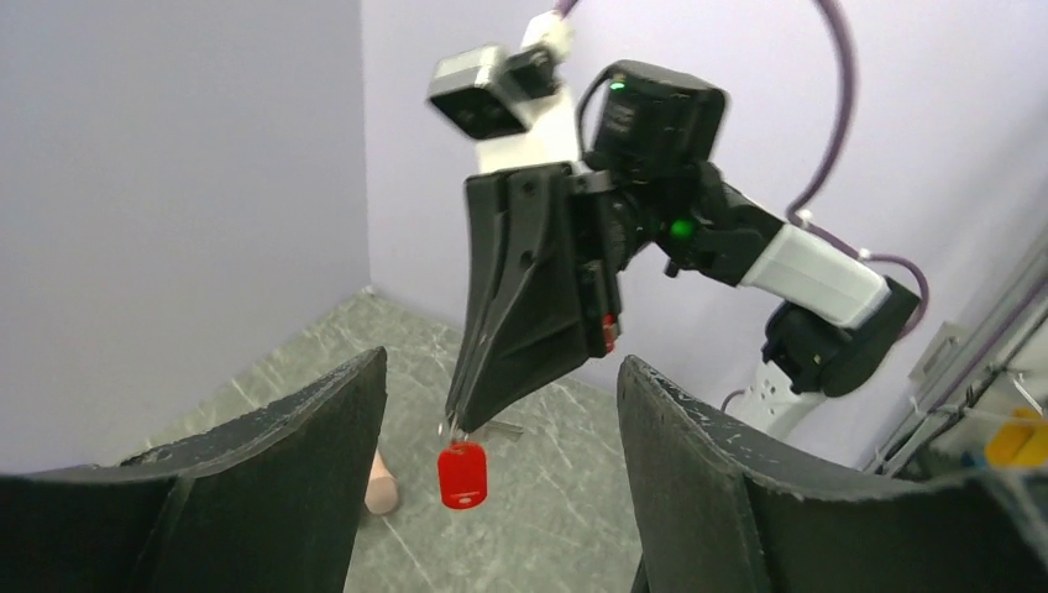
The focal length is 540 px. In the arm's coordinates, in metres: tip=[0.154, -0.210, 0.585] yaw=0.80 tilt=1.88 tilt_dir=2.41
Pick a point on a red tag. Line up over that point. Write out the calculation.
Red tag: pixel (464, 460)
Spot straight below the gripper: below the image
Error right in the image ≈ -0.007 m
Error up in the image ≈ 0.045 m
Image right, in the arm's axes = (cos(yaw), sin(yaw)) = (cos(0.80), sin(0.80)) = (0.697, 0.717)
Image up, in the arm's axes = (-sin(yaw), cos(yaw)) = (-0.717, 0.697)
Move = error right × image right + error up × image up = -0.007 × (0.697, 0.717) + 0.045 × (-0.717, 0.697) = (-0.037, 0.026) m
Target = tip + move = (0.154, -0.210) + (-0.037, 0.026) = (0.117, -0.184) m
Distance to move = √((-0.037)² + 0.026²) = 0.045 m
Already lined up (within 0.02 m)? 0.045 ≥ 0.02, so no
